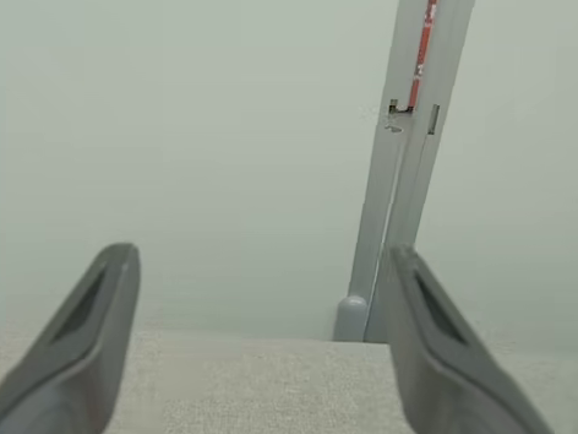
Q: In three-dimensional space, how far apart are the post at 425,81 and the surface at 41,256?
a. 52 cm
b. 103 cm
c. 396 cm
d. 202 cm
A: a. 52 cm
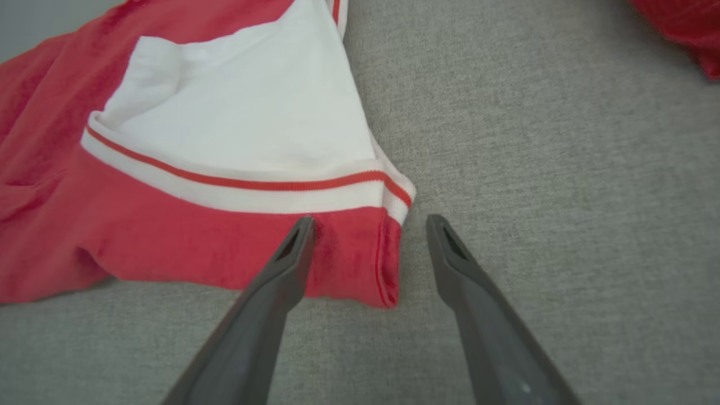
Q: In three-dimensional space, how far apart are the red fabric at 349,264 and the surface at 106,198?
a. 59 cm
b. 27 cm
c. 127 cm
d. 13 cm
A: d. 13 cm
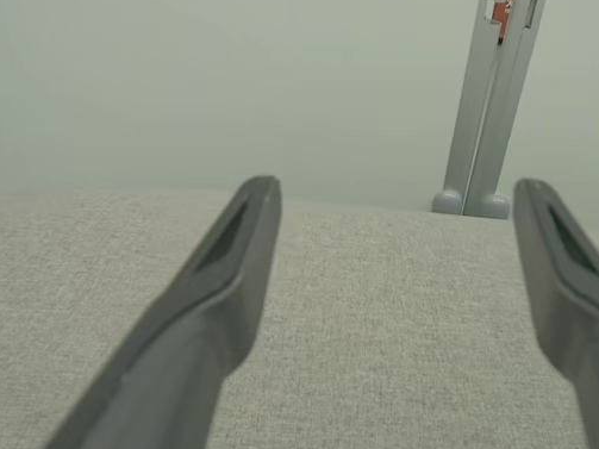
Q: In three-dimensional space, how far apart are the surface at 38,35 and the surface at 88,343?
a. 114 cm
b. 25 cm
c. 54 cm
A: c. 54 cm
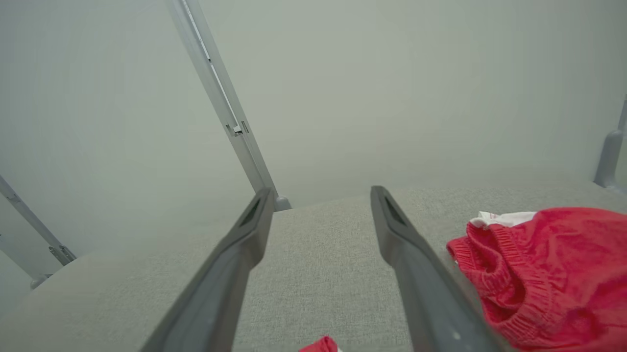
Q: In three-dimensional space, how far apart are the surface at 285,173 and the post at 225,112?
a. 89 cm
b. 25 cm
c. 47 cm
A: b. 25 cm
